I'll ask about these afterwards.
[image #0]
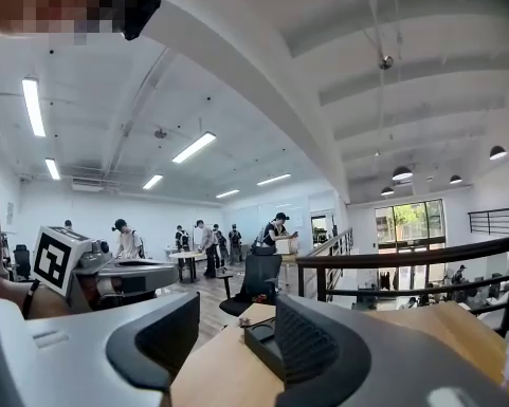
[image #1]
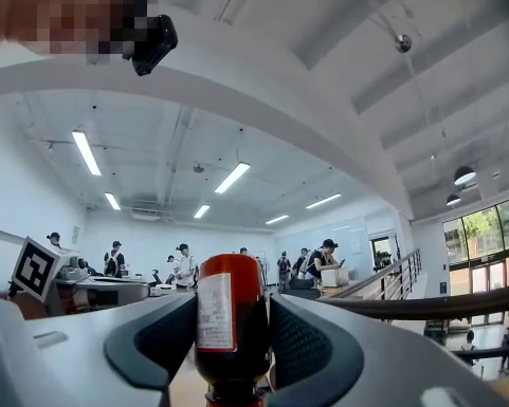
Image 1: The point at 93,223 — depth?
Roughly 4.02 m from the viewpoint.
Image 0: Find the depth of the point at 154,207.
That's 5.35 m.
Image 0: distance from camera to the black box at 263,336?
Somewhere near 0.48 m.
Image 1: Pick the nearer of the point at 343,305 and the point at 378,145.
That's the point at 343,305.
